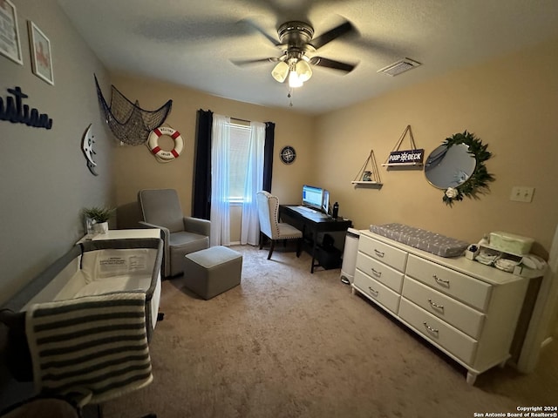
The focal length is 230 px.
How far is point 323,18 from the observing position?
148 cm

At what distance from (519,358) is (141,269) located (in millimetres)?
2950

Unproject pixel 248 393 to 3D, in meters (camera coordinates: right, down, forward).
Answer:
(-0.18, 1.10, 1.35)

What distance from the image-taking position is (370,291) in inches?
90.1

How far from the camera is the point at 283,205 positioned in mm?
3939

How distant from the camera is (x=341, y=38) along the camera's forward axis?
1702mm

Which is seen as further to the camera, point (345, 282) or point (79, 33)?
point (345, 282)

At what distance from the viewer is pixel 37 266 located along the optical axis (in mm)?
1262

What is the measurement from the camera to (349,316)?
2137 millimetres

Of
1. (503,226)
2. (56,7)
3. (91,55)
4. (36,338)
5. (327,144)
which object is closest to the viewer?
(36,338)

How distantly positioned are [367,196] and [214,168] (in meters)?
2.23

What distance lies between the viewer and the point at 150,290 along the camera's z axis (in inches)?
46.8

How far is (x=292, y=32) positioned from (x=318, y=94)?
145cm

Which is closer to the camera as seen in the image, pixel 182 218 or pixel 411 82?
pixel 411 82

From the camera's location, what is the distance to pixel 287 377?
57.7 inches

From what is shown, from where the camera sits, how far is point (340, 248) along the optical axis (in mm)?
3535

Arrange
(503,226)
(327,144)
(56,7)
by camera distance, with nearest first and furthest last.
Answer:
(56,7), (503,226), (327,144)

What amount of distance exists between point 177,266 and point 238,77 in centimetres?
224

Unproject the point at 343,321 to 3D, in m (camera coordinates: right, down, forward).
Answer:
(0.59, 1.03, 2.05)

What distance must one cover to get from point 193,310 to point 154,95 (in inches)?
107

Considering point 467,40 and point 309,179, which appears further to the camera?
point 309,179

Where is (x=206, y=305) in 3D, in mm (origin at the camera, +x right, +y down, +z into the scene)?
(-697, 922, 2156)

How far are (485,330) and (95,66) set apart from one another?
387 cm
